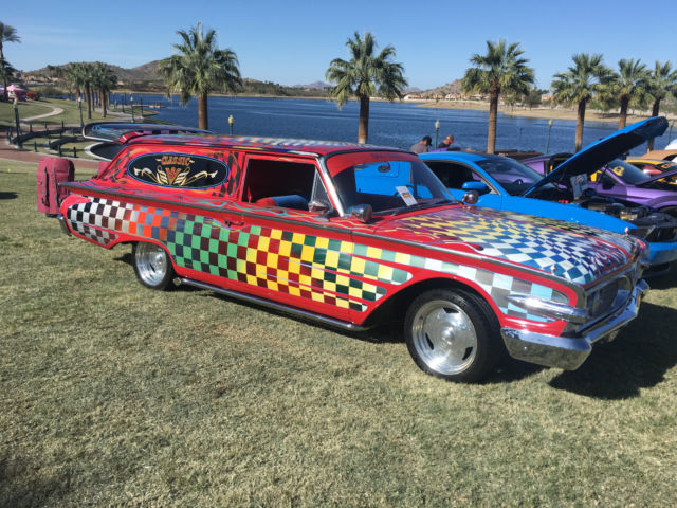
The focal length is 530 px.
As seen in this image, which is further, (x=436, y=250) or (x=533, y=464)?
(x=436, y=250)

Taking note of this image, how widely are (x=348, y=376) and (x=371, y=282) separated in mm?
726

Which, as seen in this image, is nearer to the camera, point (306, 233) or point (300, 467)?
point (300, 467)

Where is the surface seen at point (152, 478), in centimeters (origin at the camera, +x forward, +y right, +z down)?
(278, -98, 118)

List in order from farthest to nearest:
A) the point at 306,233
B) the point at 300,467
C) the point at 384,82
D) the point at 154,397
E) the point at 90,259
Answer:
the point at 384,82 > the point at 90,259 > the point at 306,233 > the point at 154,397 > the point at 300,467

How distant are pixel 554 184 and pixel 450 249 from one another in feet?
12.6

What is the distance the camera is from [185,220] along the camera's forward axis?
497cm

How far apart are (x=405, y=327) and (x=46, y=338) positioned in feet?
9.83

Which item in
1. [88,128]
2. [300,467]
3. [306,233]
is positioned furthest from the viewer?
[88,128]

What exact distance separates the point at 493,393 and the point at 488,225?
1.30m

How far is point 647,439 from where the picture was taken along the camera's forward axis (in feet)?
10.7

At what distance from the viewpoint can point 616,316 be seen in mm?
3807

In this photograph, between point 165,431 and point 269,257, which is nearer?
point 165,431

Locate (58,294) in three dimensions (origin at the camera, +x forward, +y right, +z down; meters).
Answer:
(5.46, -2.89, 0.42)

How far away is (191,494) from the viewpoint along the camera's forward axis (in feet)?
8.77

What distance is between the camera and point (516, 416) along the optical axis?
11.4 feet

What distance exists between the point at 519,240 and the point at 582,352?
0.90 m

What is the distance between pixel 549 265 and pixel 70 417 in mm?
3188

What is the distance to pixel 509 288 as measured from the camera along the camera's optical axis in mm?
3453

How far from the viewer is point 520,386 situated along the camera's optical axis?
3.86 m

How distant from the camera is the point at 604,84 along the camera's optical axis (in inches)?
1457

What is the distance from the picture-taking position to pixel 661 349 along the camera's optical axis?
4633 millimetres

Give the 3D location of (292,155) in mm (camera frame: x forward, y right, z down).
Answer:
(4512, -393, -845)
